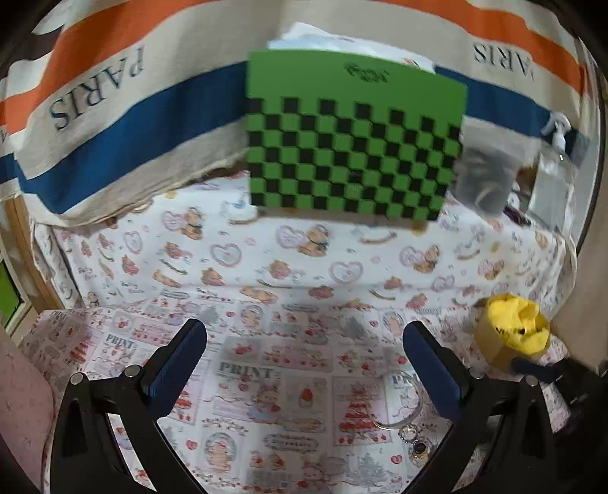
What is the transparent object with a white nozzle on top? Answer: It is a spray bottle.
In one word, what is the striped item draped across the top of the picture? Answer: Fabric
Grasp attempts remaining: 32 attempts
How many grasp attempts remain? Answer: There are 32 grasp attempts remaining.
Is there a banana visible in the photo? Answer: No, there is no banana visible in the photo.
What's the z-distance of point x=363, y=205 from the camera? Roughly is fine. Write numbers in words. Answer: Nineteen centimetres.
